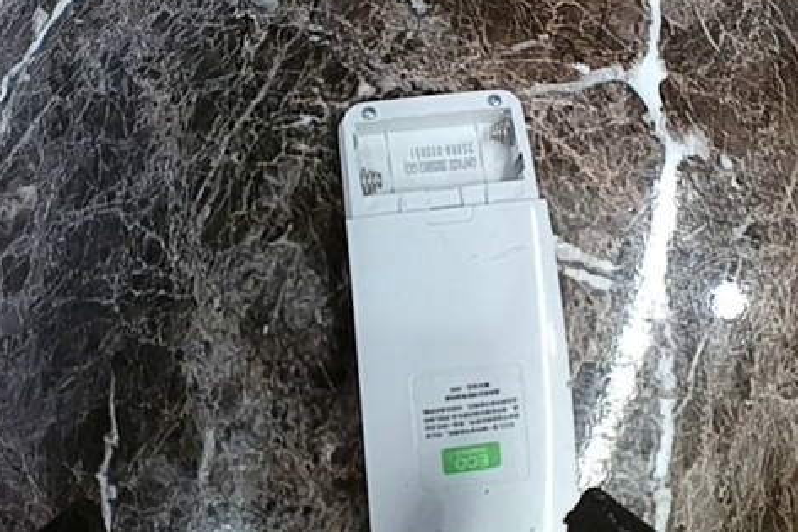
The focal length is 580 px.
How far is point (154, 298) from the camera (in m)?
0.17
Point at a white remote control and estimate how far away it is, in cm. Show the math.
Position in the image: (456, 360)
Endpoints: (357, 351), (564, 334)
Apparent size = √((564 - 357)² + (351 - 334)²) = 208 px
Physical size ≈ 5.4 cm
Distance from the camera = focal length × physical size / apparent size = 580 × 5.4 / 208 = 15.1 cm
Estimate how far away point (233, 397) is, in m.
0.16
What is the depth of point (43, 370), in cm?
17.2
